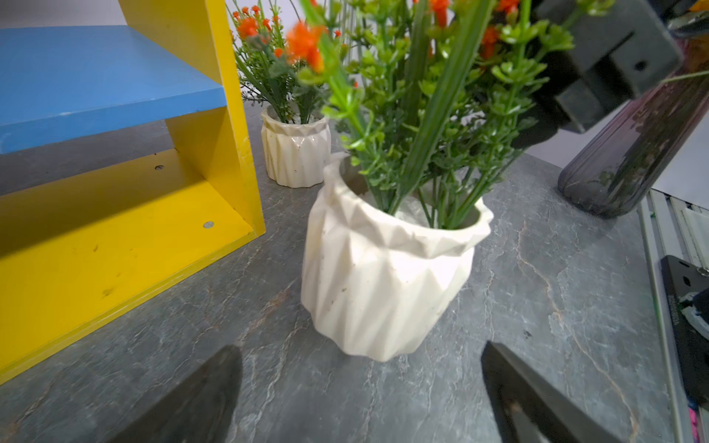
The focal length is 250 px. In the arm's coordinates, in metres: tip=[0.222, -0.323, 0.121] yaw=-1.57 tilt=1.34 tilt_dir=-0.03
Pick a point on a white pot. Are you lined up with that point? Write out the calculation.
White pot: pixel (385, 270)
Spot straight below the gripper: (339, 432)
Error right in the picture ~ 0.012 m
Error up in the picture ~ 0.034 m
Picture right, in the arm's axes = (cos(yaw), sin(yaw)) = (cos(-1.57), sin(-1.57)) = (0.001, -1.000)
Picture up, in the arm's axes = (-sin(yaw), cos(yaw)) = (1.000, 0.001)
Move = error right * picture right + error up * picture up = 0.012 * (0.001, -1.000) + 0.034 * (1.000, 0.001) = (0.034, -0.012) m
New position = tip + move = (0.222, -0.323) + (0.034, -0.012) = (0.256, -0.335) m
Distance to move = sqrt(0.034**2 + (-0.012)**2) = 0.036 m
Lined up (within 0.02 m)? 0.036 >= 0.02, so no
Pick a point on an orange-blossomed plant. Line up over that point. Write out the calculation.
Orange-blossomed plant: pixel (427, 65)
Spot straight below the gripper: (339, 432)
Error right in the picture ~ 0.018 m
Error up in the picture ~ 0.067 m
Picture right, in the arm's axes = (cos(yaw), sin(yaw)) = (cos(-1.57), sin(-1.57)) = (0.001, -1.000)
Picture up, in the arm's axes = (-sin(yaw), cos(yaw)) = (1.000, 0.001)
Move = error right * picture right + error up * picture up = 0.018 * (0.001, -1.000) + 0.067 * (1.000, 0.001) = (0.067, -0.018) m
New position = tip + move = (0.222, -0.323) + (0.067, -0.018) = (0.289, -0.341) m
Distance to move = sqrt(0.067**2 + (-0.018)**2) = 0.069 m
Lined up already (within 0.02 m)? 0.069 >= 0.02, so no
